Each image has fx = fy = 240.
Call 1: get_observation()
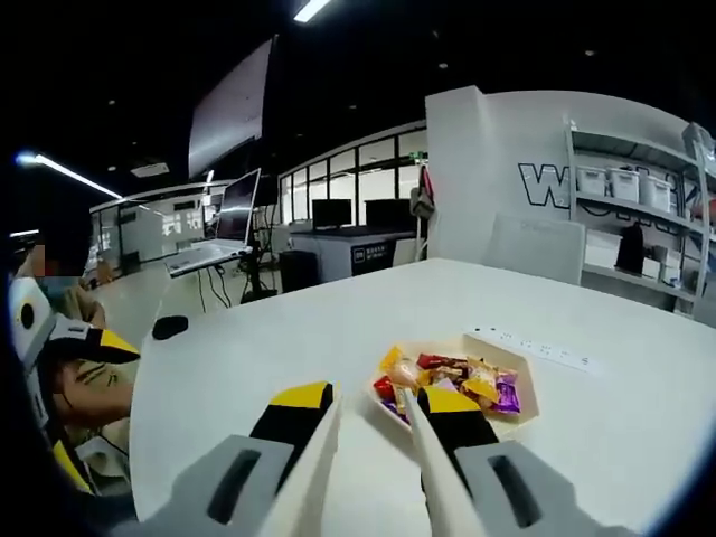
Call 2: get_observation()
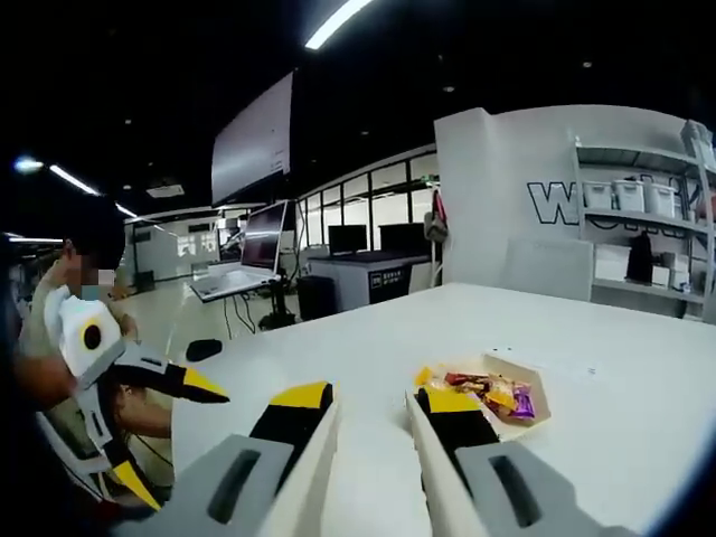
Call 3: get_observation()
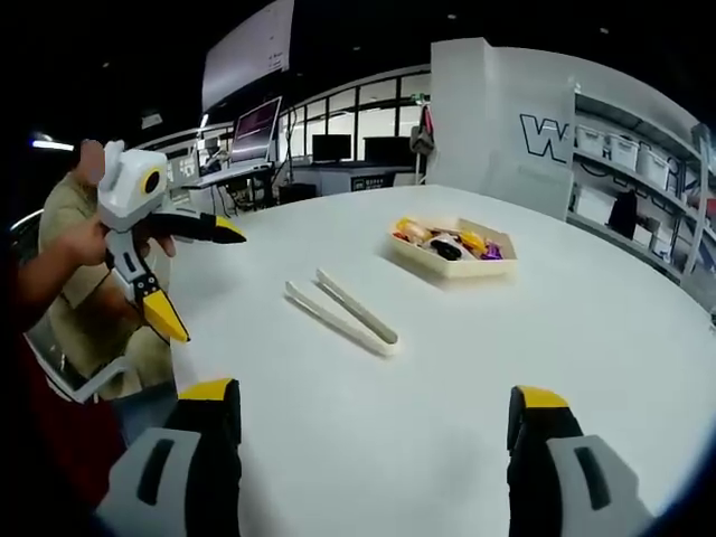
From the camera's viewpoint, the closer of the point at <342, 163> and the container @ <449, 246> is the container @ <449, 246>.
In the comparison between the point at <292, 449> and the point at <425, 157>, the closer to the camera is the point at <292, 449>.
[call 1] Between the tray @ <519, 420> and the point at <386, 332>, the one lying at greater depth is the point at <386, 332>.
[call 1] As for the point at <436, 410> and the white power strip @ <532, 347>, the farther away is the white power strip @ <532, 347>.
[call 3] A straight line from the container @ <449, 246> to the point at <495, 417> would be 23 centimeters long.
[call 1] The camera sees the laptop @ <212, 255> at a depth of 58 centimeters.
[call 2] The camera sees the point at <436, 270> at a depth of 277 centimeters.
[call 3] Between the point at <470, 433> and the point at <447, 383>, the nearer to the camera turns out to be the point at <470, 433>.
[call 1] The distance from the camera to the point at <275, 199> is 232 centimeters.
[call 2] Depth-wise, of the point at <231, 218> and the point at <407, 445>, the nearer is the point at <407, 445>.
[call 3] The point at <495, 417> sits 13 centimeters from the camera.
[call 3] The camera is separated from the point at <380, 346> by 19 centimeters.
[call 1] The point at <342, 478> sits 16 centimeters from the camera.
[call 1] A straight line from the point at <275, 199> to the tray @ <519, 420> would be 267 centimeters long.
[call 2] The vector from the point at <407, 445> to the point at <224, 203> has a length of 99 centimeters.
